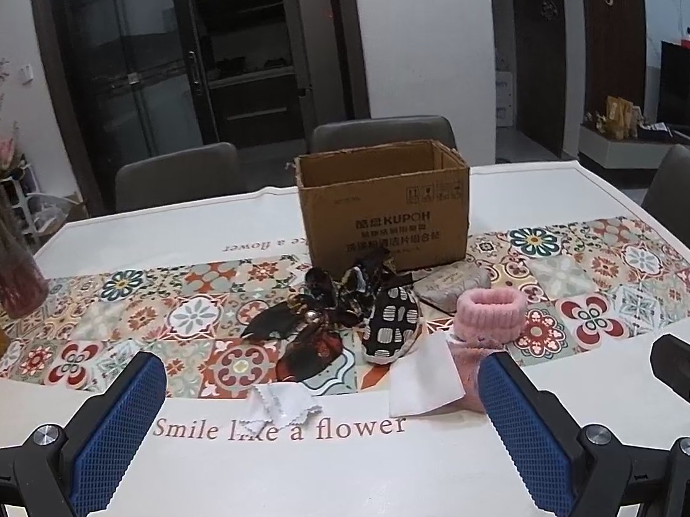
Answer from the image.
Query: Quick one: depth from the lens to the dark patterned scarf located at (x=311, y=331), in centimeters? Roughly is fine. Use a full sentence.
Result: Along the camera's viewing axis, the dark patterned scarf located at (x=311, y=331) is 45 centimeters out.
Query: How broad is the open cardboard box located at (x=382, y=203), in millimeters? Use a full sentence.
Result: From the image, the width of the open cardboard box located at (x=382, y=203) is estimated at 229 millimeters.
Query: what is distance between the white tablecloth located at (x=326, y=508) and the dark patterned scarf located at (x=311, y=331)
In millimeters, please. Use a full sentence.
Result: The segment joining the white tablecloth located at (x=326, y=508) and the dark patterned scarf located at (x=311, y=331) has a length of 215 millimeters.
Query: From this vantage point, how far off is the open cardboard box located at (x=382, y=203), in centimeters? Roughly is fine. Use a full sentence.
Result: From the viewpoint of this photo, the open cardboard box located at (x=382, y=203) is 49 centimeters away.
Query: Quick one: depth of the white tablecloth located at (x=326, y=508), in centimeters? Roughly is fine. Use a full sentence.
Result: The distance from the camera to the white tablecloth located at (x=326, y=508) is 28 centimeters.
